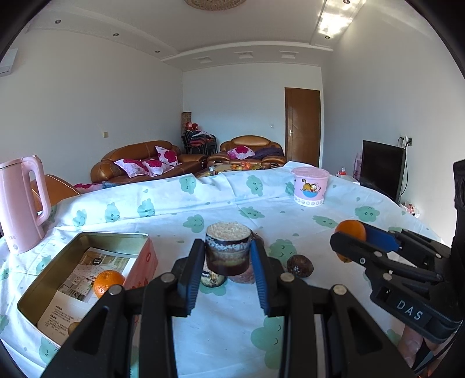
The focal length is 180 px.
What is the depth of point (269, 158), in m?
3.21
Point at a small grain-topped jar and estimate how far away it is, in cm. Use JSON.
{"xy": [228, 239], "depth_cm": 11.4}
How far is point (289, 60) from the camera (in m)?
3.00
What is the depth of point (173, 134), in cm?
390.1
